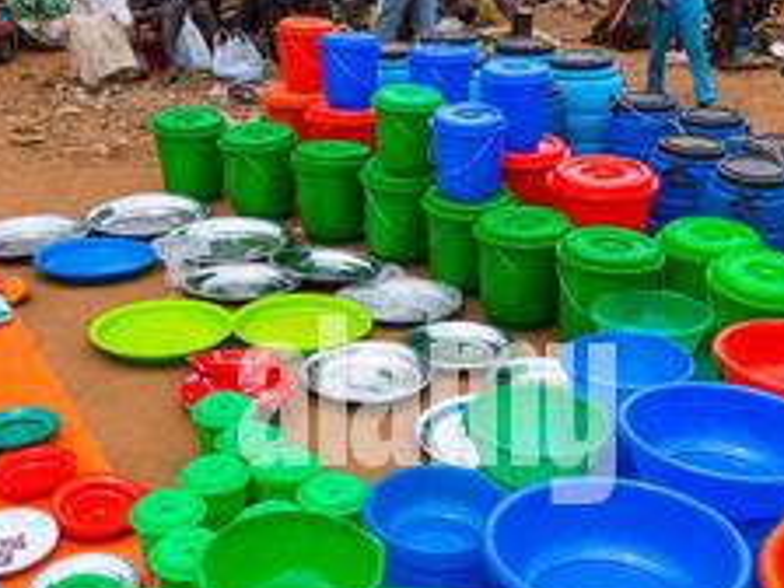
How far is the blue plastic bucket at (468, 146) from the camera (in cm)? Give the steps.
Edges: (467, 101), (467, 204)
Real size ≈ 40.8 cm
Size in the image = 204 - 101 = 103 px
Focal length ≈ 1060 px
Depth = focal length × real size / size in the image = 1060 × 40.8 / 103 = 419.9 cm
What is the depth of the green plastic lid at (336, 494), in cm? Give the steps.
Edges: (296, 494), (366, 494)
Real size ≈ 19.2 cm
Size in the image = 366 - 296 = 70 px
Depth = focal length × real size / size in the image = 1060 × 19.2 / 70 = 290.7 cm
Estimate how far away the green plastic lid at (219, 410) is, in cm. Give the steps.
Edges: (189, 419), (251, 403)
Real size ≈ 20.8 cm
Size in the image = √((251 - 189)² + (419 - 403)²) = 64 px
Depth = focal length × real size / size in the image = 1060 × 20.8 / 64 = 344.5 cm
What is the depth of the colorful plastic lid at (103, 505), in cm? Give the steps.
Edges: (53, 500), (138, 499)
Real size ≈ 25.7 cm
Size in the image = √((138 - 53)² + (500 - 499)²) = 85 px
Depth = focal length × real size / size in the image = 1060 × 25.7 / 85 = 320.5 cm
